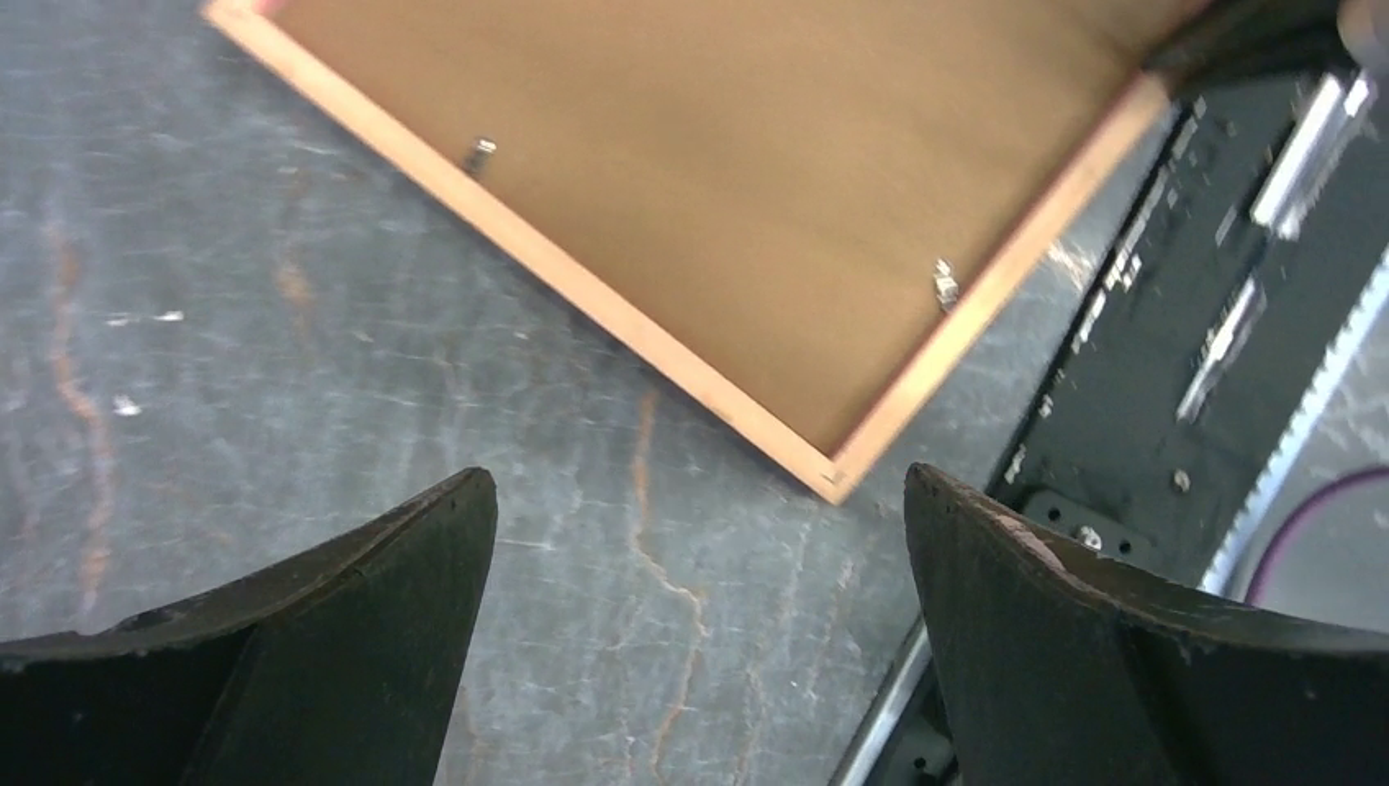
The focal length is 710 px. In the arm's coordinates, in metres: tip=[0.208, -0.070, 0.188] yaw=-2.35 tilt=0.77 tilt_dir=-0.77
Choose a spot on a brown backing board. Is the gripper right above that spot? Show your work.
Brown backing board: pixel (764, 148)
Going straight down, the gripper lands at: (702, 396)
Gap right in the picture ≈ 0.028 m
Gap up in the picture ≈ 0.109 m
Picture right, in the arm's axes = (cos(yaw), sin(yaw)) = (cos(-2.35), sin(-2.35)) = (-0.703, -0.711)
Picture up, in the arm's axes = (-sin(yaw), cos(yaw)) = (0.711, -0.703)
Move = gap right × picture right + gap up × picture up = 0.028 × (-0.703, -0.711) + 0.109 × (0.711, -0.703) = (0.058, -0.097) m
Goal = tip + move = (0.208, -0.070) + (0.058, -0.097) = (0.266, -0.167) m
Distance to move = √(0.058² + (-0.097)²) = 0.113 m
Lined up (within 0.02 m)? 0.113 ≥ 0.02, so no
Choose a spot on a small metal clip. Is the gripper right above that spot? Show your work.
Small metal clip: pixel (484, 146)
Going straight down, the gripper lands at: (702, 396)
Gap right in the picture ≈ -0.095 m
Gap up in the picture ≈ 0.109 m
Picture right, in the arm's axes = (cos(yaw), sin(yaw)) = (cos(-2.35), sin(-2.35)) = (-0.703, -0.711)
Picture up, in the arm's axes = (-sin(yaw), cos(yaw)) = (0.711, -0.703)
Move = gap right × picture right + gap up × picture up = -0.095 × (-0.703, -0.711) + 0.109 × (0.711, -0.703) = (0.144, -0.009) m
Goal = tip + move = (0.208, -0.070) + (0.144, -0.009) = (0.352, -0.079) m
Distance to move = √(0.144² + (-0.009)²) = 0.144 m
Lined up (within 0.02 m)? 0.144 ≥ 0.02, so no
